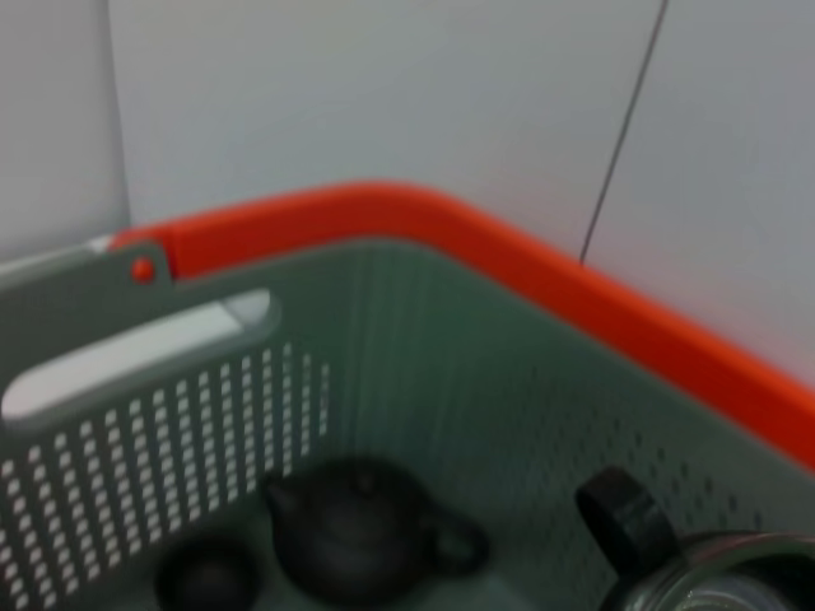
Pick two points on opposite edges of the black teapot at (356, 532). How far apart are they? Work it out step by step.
Actual size ≈ 9.1 cm
Edges: (275, 550), (450, 512)
Size in pixels = √((450 − 275)² + (550 − 512)²) = 179 px
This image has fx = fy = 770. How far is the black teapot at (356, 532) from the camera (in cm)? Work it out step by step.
Depth = focal length × actual size ÷ size in pixels = 770 × 9.1 ÷ 179 = 39.1 cm
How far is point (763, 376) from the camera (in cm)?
26.1
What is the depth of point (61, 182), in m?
0.588
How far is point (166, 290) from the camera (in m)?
0.296
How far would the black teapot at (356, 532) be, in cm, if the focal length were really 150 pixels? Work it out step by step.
Depth = focal length × actual size ÷ size in pixels = 150 × 9.1 ÷ 179 = 7.6 cm
